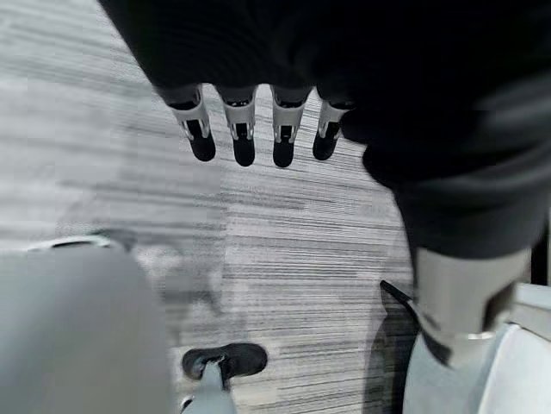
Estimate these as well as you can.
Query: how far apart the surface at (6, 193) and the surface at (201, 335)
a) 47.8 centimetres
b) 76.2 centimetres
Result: a)
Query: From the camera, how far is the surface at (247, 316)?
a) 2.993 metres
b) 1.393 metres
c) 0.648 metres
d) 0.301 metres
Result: c)
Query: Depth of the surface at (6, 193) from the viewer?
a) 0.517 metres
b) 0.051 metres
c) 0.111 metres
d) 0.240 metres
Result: a)
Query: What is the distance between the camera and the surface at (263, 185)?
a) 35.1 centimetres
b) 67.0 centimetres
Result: b)
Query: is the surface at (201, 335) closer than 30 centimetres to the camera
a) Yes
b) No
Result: b)
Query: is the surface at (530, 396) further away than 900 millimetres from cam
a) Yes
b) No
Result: b)
